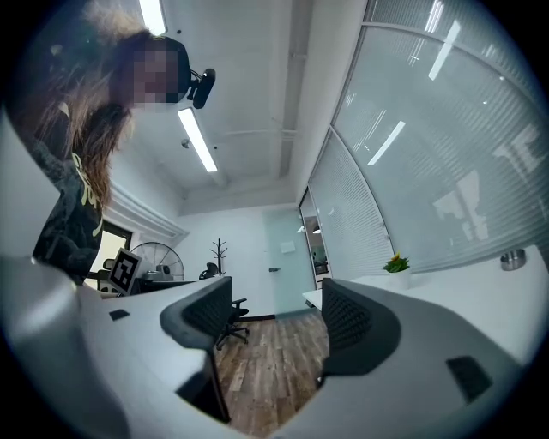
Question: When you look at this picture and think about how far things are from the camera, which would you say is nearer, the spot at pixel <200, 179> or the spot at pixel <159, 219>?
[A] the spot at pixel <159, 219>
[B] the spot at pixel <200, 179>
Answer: A

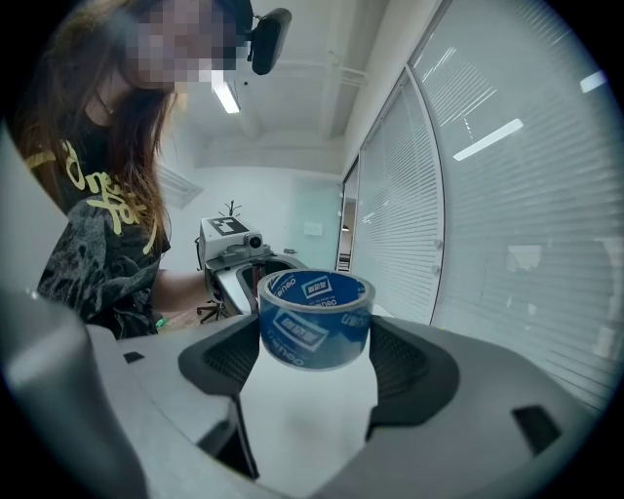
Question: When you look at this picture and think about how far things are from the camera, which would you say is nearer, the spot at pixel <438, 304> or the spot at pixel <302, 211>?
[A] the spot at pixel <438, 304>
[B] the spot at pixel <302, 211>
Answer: A

